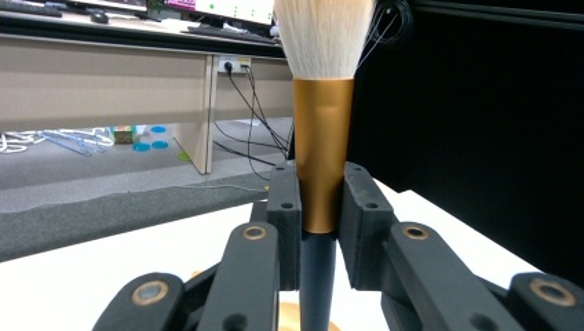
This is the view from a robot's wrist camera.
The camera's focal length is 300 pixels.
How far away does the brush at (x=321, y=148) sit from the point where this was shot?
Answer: Approximately 9.1 centimeters.
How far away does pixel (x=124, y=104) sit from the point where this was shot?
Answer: Approximately 131.3 centimeters.
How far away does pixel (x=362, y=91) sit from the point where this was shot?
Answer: Approximately 126.2 centimeters.
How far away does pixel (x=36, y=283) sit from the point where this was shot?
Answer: Approximately 29.1 centimeters.
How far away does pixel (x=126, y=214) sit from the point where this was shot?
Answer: Approximately 133.1 centimeters.
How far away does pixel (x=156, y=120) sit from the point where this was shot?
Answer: Approximately 142.7 centimeters.
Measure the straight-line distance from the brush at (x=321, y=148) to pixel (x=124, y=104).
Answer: They're about 145.7 centimeters apart.
